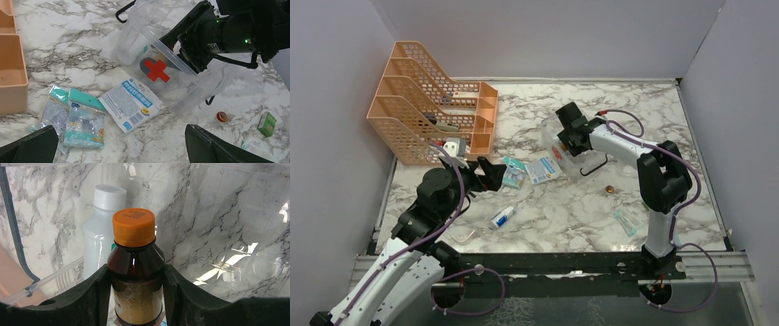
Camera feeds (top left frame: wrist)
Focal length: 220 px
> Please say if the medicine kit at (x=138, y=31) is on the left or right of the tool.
Hmm, right.
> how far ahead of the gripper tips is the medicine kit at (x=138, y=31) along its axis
Estimated 10 inches.
